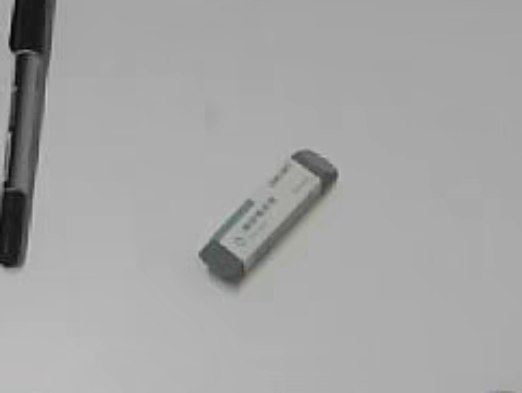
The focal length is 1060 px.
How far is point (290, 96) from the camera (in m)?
0.413
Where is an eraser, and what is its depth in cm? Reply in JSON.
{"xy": [290, 193], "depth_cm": 38.1}
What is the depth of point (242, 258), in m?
0.368
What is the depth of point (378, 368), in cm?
35.9
